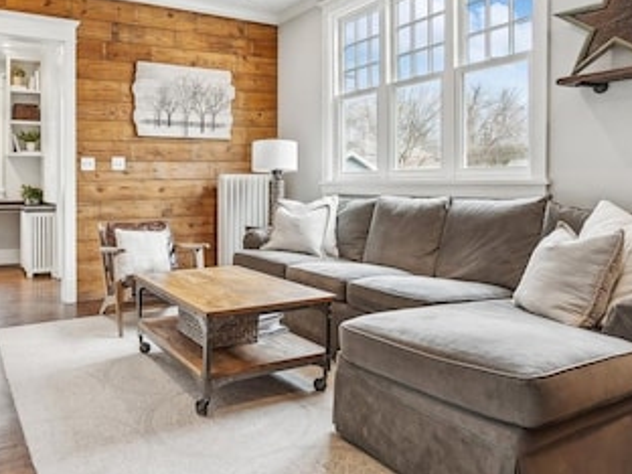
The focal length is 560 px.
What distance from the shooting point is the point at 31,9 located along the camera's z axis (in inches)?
166

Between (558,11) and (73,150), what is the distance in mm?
3685

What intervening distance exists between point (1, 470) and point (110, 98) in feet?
11.5

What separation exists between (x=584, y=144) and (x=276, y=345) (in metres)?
2.03

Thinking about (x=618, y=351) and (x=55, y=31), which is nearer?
(x=618, y=351)

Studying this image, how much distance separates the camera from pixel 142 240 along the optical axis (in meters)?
3.95

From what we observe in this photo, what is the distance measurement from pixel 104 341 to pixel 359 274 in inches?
66.5

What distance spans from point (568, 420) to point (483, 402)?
0.27 m

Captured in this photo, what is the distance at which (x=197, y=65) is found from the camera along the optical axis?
5167 mm

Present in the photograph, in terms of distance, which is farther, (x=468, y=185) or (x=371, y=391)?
(x=468, y=185)

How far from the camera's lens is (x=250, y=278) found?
3.32 m

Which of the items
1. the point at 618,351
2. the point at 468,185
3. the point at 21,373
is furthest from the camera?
the point at 468,185

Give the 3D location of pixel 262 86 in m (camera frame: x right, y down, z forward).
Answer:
(-0.58, -1.56, 5.65)

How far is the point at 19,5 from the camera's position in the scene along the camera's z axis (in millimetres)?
4161

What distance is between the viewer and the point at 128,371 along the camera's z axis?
9.88ft

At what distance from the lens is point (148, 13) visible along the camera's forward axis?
4.82 m

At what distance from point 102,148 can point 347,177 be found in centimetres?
218

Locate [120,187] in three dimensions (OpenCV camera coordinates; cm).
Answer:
(-178, -45, 483)

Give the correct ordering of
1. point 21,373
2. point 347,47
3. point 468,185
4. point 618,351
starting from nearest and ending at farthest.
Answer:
1. point 618,351
2. point 21,373
3. point 468,185
4. point 347,47

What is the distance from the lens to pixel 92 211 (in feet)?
15.4

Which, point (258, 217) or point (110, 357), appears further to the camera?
point (258, 217)

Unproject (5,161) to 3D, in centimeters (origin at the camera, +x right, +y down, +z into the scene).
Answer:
(-384, -93, 637)

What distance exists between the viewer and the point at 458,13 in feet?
13.0
